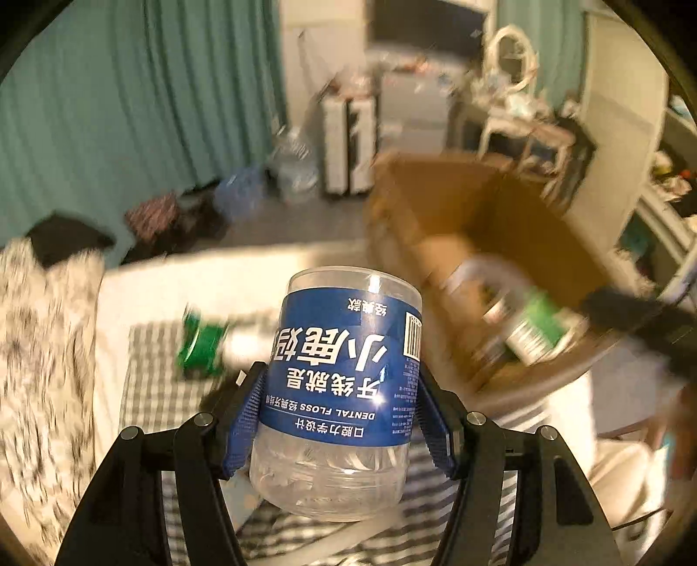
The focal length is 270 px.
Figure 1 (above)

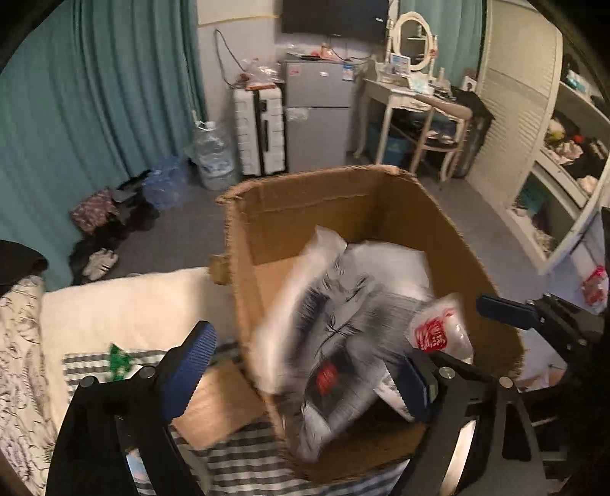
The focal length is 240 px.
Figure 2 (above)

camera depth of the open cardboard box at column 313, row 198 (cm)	27
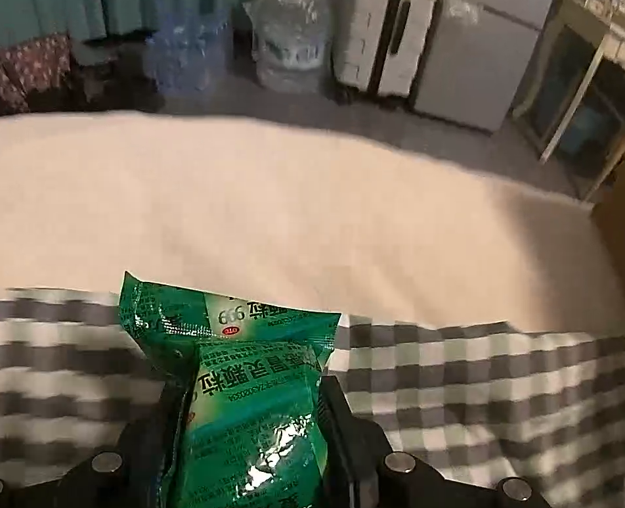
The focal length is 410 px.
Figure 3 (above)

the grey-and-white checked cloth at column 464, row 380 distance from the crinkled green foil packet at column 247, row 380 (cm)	10
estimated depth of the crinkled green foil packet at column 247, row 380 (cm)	10
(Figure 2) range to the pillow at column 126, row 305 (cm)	31
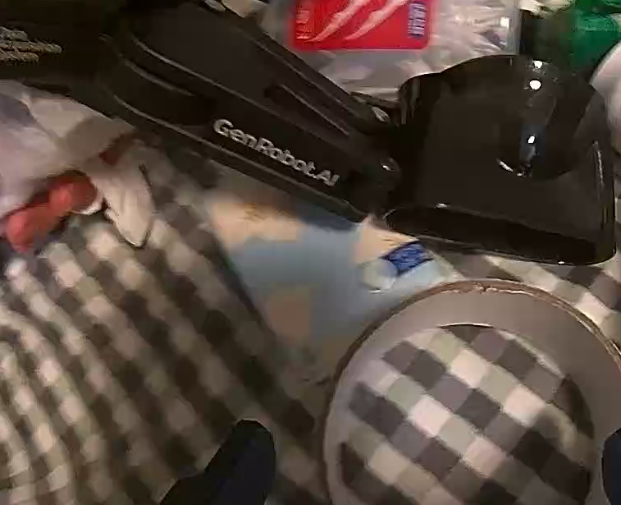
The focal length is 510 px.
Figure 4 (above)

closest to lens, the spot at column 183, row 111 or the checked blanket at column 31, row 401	spot at column 183, row 111
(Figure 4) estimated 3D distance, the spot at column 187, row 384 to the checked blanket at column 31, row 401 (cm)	7
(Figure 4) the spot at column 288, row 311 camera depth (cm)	16
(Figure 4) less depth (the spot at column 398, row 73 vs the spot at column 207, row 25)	spot at column 207, row 25
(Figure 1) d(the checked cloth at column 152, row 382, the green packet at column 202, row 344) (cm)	10
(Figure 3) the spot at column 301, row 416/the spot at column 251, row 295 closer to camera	spot at column 301, row 416
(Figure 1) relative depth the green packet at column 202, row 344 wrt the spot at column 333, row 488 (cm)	20
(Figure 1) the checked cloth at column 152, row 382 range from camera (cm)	27
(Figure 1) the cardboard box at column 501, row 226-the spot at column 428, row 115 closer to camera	cardboard box at column 501, row 226
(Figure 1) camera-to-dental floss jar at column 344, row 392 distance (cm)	8
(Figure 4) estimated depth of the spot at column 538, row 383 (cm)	13
